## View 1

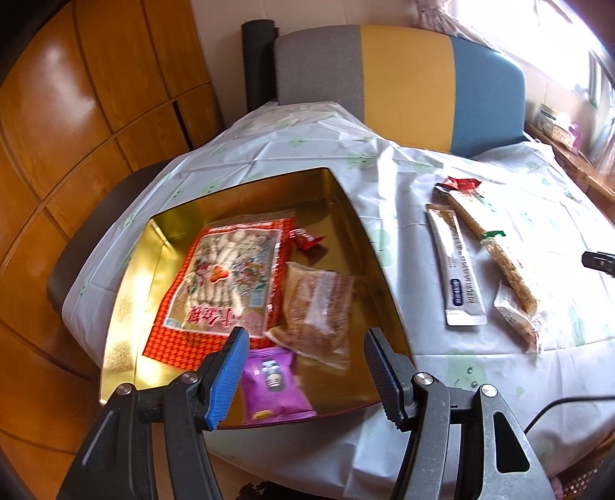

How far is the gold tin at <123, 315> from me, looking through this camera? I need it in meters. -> around 0.209 metres
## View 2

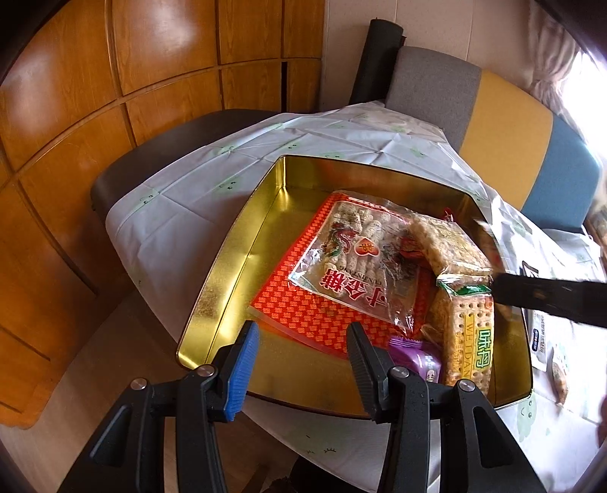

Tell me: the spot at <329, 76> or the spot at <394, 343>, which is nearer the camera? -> the spot at <394, 343>
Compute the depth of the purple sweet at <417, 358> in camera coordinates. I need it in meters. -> around 0.137 metres
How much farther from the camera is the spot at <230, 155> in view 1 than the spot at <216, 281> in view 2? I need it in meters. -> 0.298 metres
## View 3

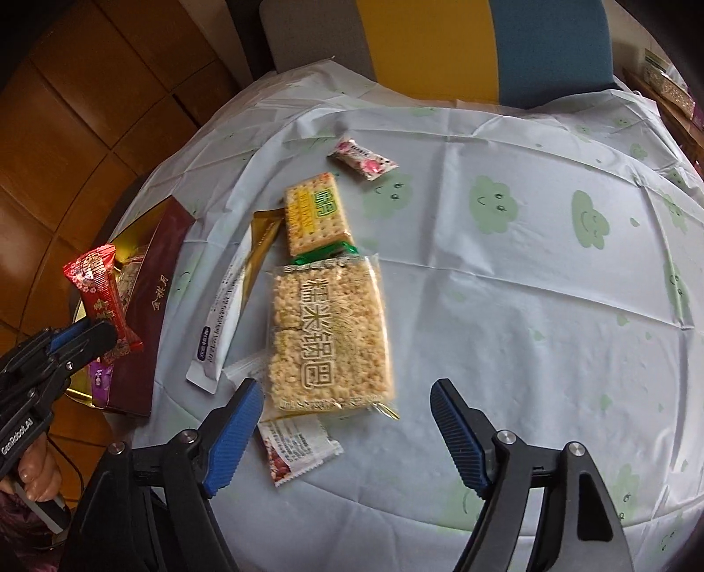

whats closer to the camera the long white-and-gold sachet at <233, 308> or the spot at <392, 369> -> the spot at <392, 369>
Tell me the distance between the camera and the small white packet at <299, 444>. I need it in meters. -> around 0.148 metres
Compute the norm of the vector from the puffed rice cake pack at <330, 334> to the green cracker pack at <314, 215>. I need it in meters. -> around 0.106 metres
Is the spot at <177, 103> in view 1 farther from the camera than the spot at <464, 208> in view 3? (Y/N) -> Y
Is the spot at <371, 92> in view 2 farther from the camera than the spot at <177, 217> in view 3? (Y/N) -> Y
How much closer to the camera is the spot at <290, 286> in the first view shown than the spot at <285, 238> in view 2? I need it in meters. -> 0.048 metres
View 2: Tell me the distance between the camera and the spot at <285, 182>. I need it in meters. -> around 0.310 metres
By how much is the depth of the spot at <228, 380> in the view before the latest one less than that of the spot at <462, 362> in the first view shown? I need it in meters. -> 0.094 metres
